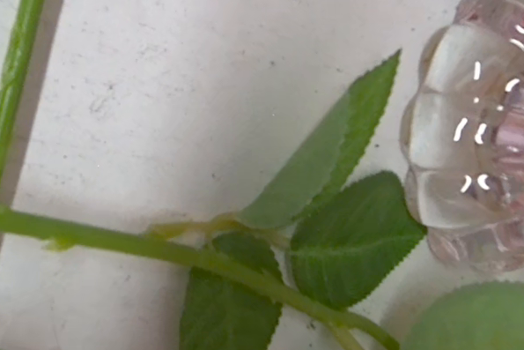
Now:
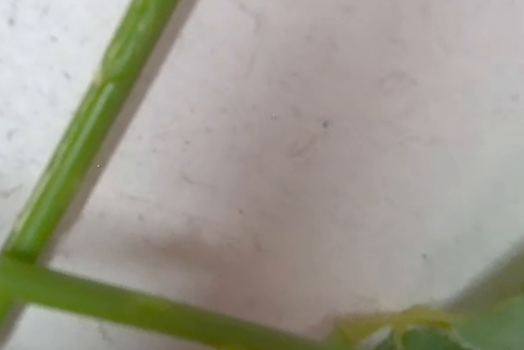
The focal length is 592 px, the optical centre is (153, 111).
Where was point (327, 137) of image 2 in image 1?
[114, 97]
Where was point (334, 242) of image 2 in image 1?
[141, 172]
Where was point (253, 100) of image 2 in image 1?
[54, 77]
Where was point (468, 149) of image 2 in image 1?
[221, 92]
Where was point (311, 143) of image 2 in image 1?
[104, 102]
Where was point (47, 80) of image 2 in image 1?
out of view
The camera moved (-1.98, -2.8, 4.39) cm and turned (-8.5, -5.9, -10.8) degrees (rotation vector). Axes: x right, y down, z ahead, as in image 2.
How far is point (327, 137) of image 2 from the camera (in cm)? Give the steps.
Same point in image 1: (114, 97)
Lens distortion: small
Without the rotation = (114, 97) rotated by (8.5, 5.9, 10.8) degrees = (186, 7)
Shift in x = 186 - 327 = -141 px
Pixels from centre = 186 - 153 = 33 px
Depth = (focal length × move right - pixels from centre × move ahead) / shift = (592 × (-1.98) - 33 × 4.39) / (-141) = (-1172.16 - 144.87) / (-141) = -1317.03 / (-141) = 9.3 cm
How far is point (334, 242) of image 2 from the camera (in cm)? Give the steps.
Same point in image 1: (141, 172)
Lens distortion: small, but non-square pixels can throw off triangulation
Depth by eye ≈ 10.2 cm
